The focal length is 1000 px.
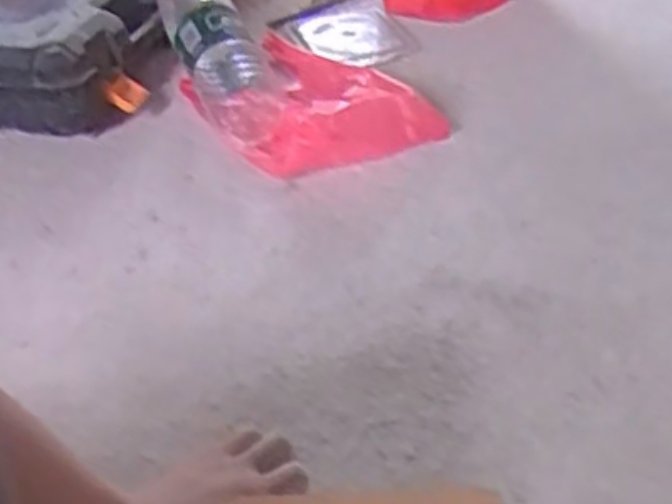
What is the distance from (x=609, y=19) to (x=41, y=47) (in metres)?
0.799

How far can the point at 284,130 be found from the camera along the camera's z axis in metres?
1.128

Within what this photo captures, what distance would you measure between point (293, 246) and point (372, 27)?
50.1cm

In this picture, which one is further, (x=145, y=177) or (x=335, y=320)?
(x=145, y=177)

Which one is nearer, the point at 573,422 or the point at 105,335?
the point at 573,422

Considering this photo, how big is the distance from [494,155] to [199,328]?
405 millimetres

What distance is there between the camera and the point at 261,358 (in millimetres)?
896

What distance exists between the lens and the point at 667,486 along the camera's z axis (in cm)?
75.8

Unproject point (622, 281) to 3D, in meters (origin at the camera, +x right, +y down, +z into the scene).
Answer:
(0.267, 0.027, 0.930)

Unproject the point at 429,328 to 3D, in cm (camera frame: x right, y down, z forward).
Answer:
(8.5, 7.0, 90.9)

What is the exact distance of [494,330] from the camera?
902 millimetres

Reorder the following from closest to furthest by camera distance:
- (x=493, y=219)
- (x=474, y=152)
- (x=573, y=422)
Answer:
(x=573, y=422), (x=493, y=219), (x=474, y=152)

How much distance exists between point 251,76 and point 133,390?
0.446m

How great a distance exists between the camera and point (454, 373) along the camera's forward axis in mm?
860

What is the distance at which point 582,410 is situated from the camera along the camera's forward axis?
82.7 centimetres

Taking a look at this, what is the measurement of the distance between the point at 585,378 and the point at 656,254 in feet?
0.584

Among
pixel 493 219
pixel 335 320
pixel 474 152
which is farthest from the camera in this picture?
pixel 474 152

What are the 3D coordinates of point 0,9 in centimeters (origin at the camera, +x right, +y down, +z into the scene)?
(-43.4, -31.4, 129.3)

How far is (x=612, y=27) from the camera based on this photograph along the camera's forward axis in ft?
4.635

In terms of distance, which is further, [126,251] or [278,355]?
[126,251]

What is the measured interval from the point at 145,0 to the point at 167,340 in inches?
24.27

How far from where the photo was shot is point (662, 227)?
98.6cm

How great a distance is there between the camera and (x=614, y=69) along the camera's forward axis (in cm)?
132.0
